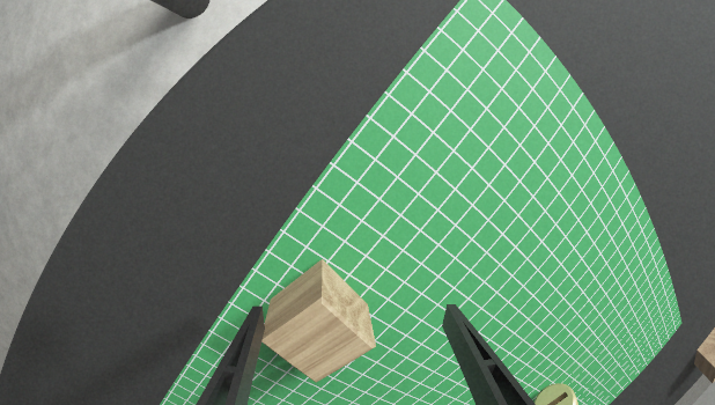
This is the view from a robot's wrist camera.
Operator: Estimate the camera's range to the cube at (x=318, y=323). Use cm.
Robot: The camera is 10.2 cm from the cube at (x=318, y=323).
Operator: What's the z-distance of the spot at (x=189, y=351) from the camera? Use cm.
Robot: The camera is 13.6 cm from the spot at (x=189, y=351).
Operator: Distance of the spot at (x=602, y=24) from the lens? Use cm.
Robot: Roughly 10.7 cm from the viewpoint.
